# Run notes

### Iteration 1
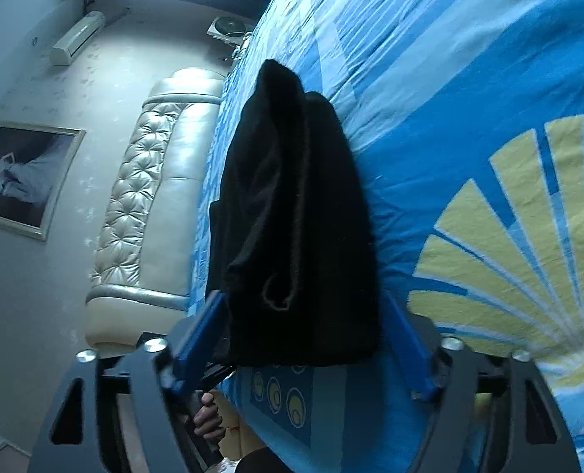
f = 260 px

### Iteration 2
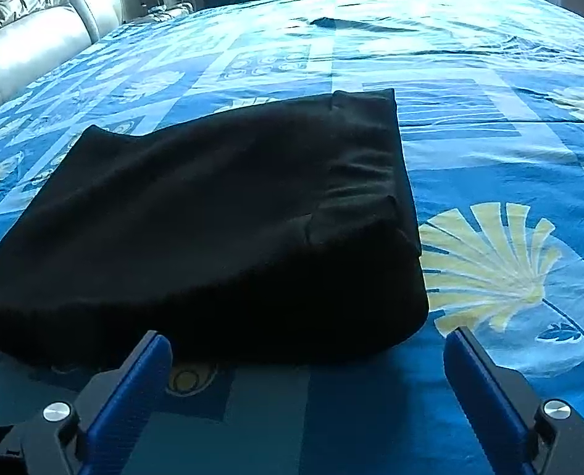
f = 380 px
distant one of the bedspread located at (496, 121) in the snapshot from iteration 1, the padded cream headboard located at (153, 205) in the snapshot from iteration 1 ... The padded cream headboard.
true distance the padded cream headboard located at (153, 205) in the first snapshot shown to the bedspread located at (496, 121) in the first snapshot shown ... 1.49m.
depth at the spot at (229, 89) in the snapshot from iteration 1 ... 1.43m.
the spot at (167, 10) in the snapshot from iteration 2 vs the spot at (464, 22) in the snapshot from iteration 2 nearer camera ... The spot at (464, 22) in the snapshot from iteration 2.
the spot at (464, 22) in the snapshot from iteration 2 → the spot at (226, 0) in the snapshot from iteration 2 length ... 2.90m.
